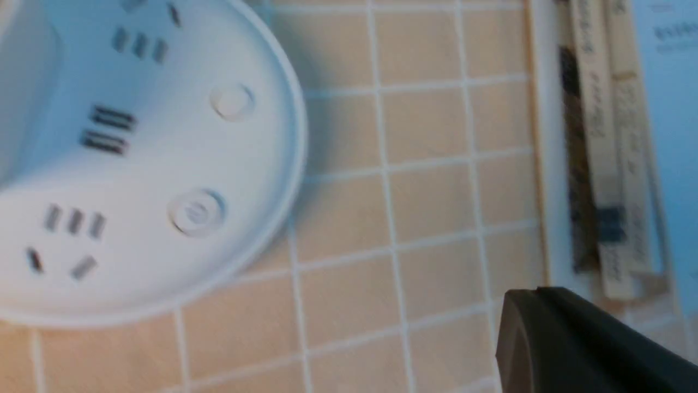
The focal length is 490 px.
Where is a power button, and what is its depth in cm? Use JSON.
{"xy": [197, 206], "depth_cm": 15.7}
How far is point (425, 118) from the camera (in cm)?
22.5
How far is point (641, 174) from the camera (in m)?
0.226
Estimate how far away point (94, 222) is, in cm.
14.7
